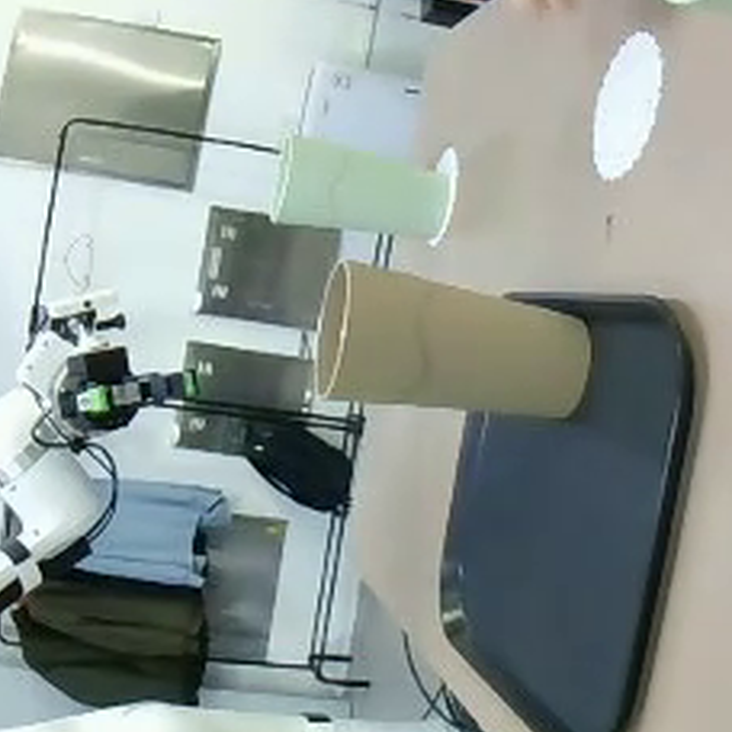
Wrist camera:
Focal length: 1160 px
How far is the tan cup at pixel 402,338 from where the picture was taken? 66.2 cm.
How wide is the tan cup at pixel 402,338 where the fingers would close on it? 7.1 cm.
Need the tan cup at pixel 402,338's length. 16.9 cm.
